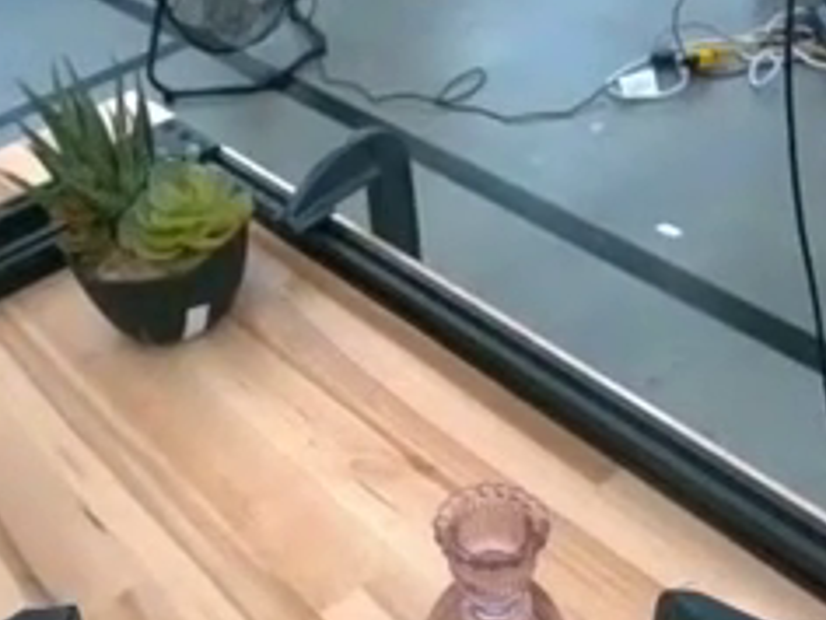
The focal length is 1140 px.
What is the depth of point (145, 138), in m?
0.624
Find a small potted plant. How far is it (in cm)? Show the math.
Location: (152, 211)
Opposite edges: (35, 114), (228, 307)
Span in pixels = √((228 - 35)² + (307 - 114)²) = 273 px
Physical span ≈ 15.0 cm
Depth = focal length · physical span / span in pixels = 1140 · 15.0 / 273 = 62.6 cm
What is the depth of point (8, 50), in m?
3.246
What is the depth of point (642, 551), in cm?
48.6
